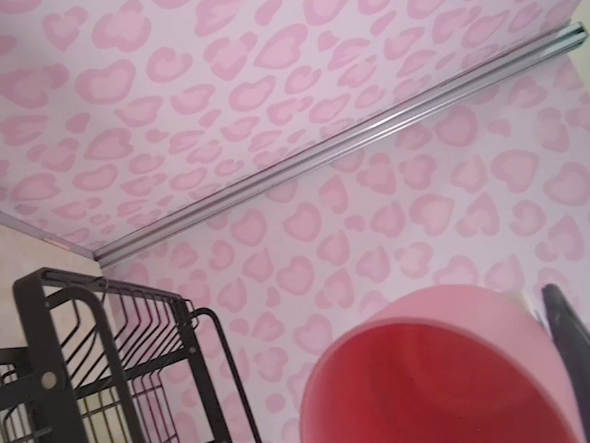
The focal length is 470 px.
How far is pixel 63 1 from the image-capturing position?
429 millimetres

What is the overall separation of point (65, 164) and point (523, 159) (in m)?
0.78

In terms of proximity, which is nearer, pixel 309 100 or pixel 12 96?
pixel 12 96

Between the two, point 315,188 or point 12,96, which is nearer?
point 12,96

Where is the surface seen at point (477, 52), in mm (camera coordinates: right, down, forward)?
(301, -265, 912)

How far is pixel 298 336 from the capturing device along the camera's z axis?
0.88 m

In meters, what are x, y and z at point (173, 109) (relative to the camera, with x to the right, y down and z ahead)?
(-0.173, -0.144, 0.644)

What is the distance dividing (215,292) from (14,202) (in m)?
0.41

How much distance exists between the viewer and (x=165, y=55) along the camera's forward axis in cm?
55.3

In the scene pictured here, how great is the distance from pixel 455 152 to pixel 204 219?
0.48 metres

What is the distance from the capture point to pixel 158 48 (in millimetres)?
539

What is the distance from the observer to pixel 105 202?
0.77 meters

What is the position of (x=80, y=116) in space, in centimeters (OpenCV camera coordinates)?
(-27.3, -12.4, 56.5)

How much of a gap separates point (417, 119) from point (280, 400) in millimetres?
549

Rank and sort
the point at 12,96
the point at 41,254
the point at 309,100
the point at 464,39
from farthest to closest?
the point at 464,39
the point at 309,100
the point at 41,254
the point at 12,96

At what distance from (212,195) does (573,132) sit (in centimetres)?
64.0

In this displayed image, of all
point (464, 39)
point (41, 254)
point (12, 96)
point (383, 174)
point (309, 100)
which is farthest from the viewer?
point (383, 174)

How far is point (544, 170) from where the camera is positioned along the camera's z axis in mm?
916

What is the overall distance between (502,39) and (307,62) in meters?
0.39

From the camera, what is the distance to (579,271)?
34.38 inches

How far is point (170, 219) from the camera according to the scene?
92.0cm

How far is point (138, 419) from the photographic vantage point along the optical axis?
211 millimetres
